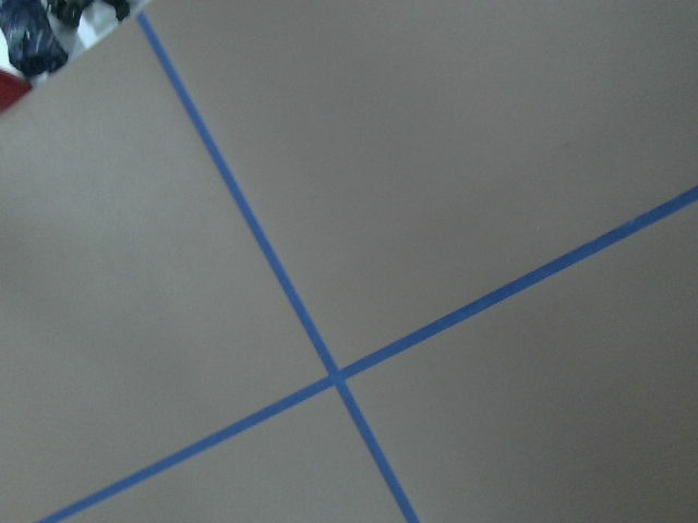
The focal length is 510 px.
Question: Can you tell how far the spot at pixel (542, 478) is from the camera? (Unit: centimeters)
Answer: The spot at pixel (542, 478) appears at a camera distance of 40.4 cm.

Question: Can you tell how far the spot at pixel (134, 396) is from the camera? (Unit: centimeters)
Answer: The depth of the spot at pixel (134, 396) is 49.4 cm.

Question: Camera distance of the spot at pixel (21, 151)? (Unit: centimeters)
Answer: The spot at pixel (21, 151) is at a depth of 52.7 cm.

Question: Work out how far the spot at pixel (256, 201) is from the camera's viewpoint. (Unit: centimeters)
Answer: The spot at pixel (256, 201) is at a depth of 46.4 cm.

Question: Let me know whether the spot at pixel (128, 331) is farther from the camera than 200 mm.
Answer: Yes

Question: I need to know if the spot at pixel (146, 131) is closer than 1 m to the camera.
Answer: Yes

